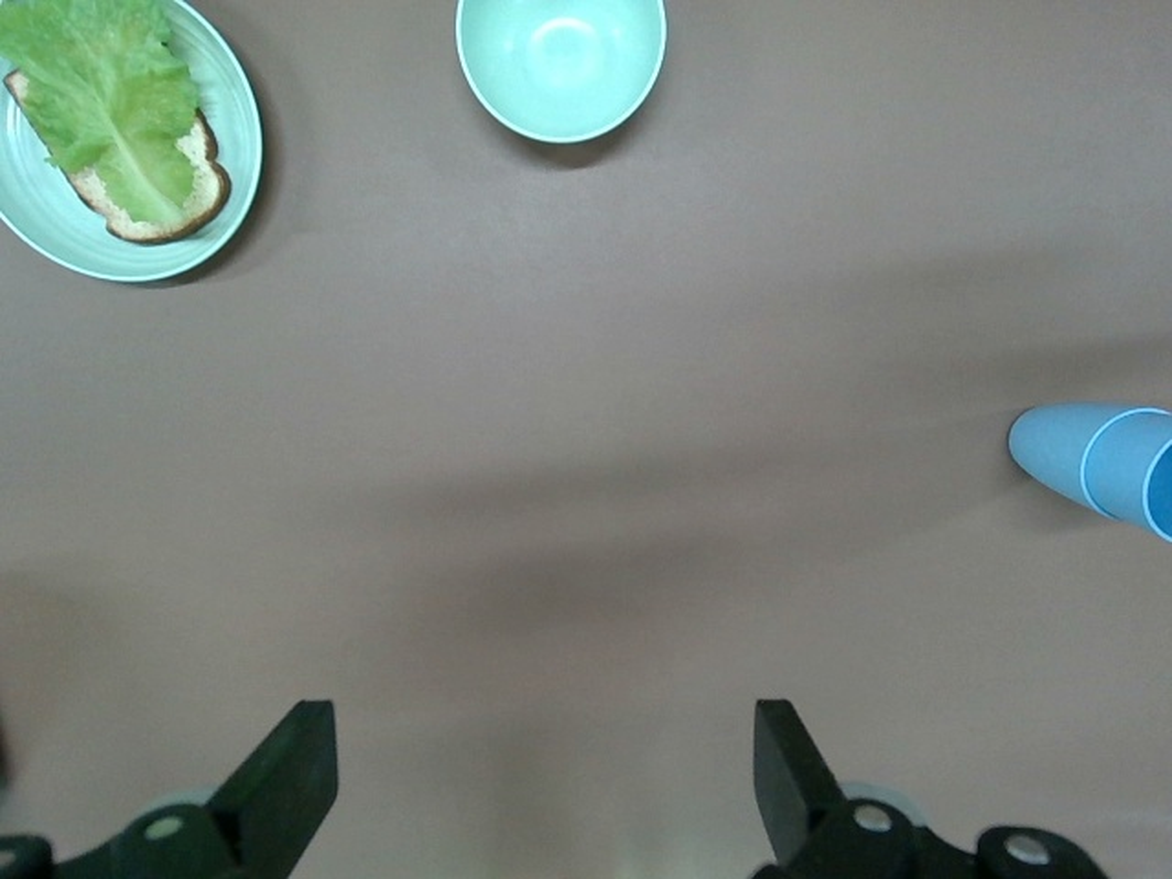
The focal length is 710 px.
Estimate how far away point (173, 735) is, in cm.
60.3
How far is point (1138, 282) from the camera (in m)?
0.555
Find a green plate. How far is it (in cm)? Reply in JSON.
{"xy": [43, 209], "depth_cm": 50.0}
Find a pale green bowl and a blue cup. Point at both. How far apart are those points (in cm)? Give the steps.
Pale green bowl: pixel (559, 68), depth ≈ 50.0 cm
Blue cup: pixel (1101, 453), depth ≈ 47.3 cm
Difference across the image ≈ 45.6 cm
Depth difference = 50.0 − 47.3 = 2.7 cm
Straight-line distance = √(difference across the image² + depth difference²) = √(45.6² + 2.7²) = 45.7 cm
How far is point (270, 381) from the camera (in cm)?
54.5
